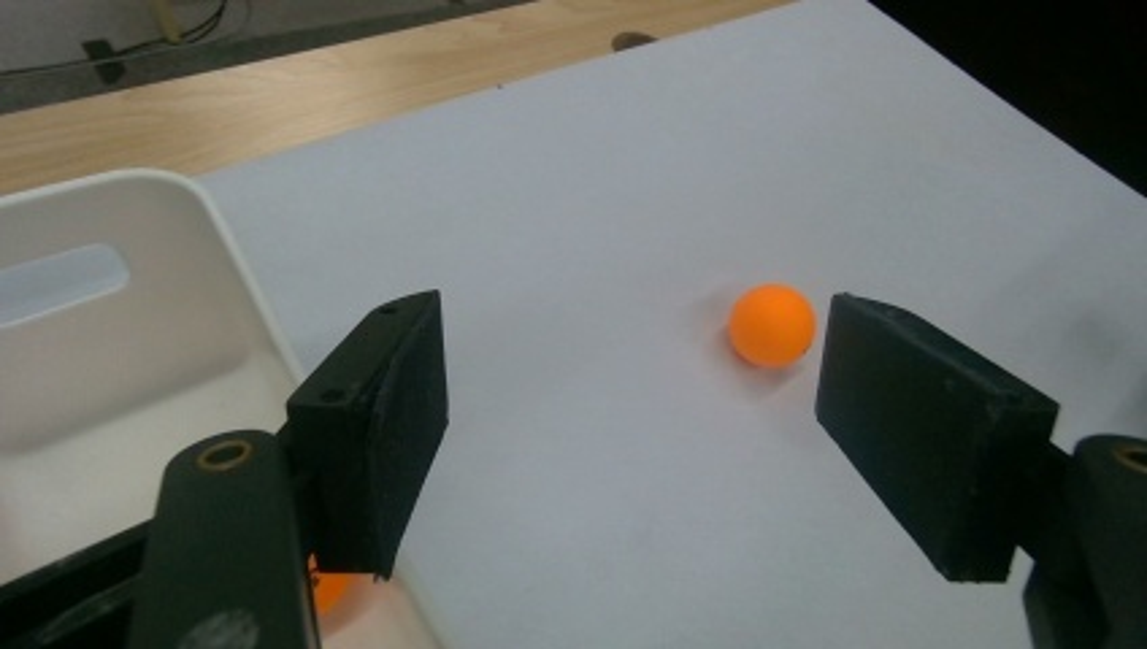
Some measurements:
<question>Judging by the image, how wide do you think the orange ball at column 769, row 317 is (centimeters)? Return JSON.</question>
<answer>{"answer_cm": 3.8}</answer>
